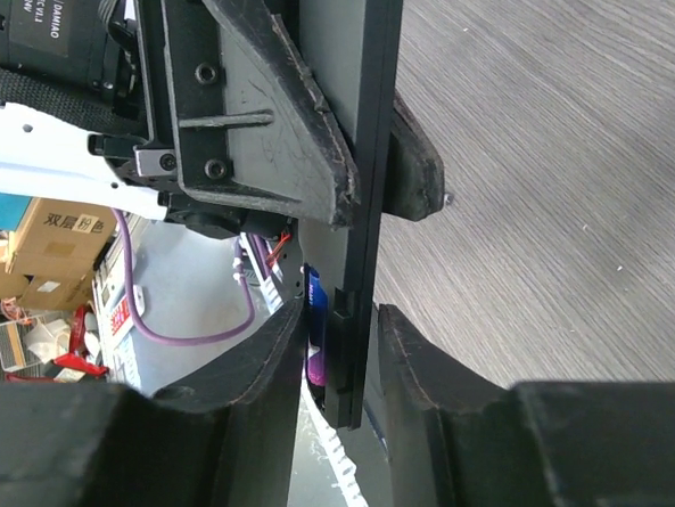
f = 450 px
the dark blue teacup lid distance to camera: dark blue teacup lid not visible
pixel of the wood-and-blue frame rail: not in frame
